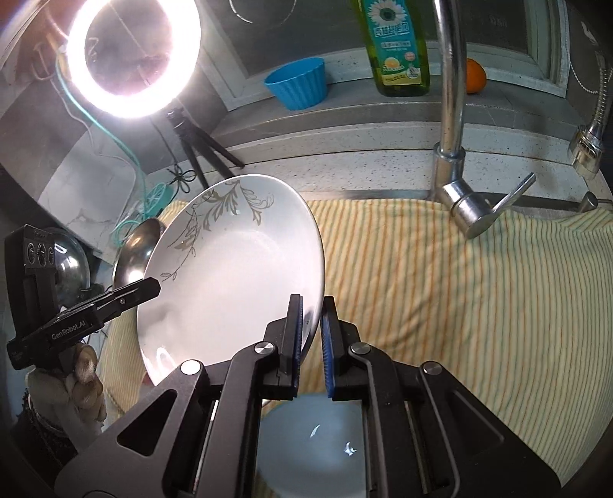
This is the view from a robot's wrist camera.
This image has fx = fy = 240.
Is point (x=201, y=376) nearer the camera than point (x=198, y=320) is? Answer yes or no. Yes
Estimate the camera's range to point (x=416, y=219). 10 inches
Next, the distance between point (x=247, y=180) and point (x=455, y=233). 9 inches
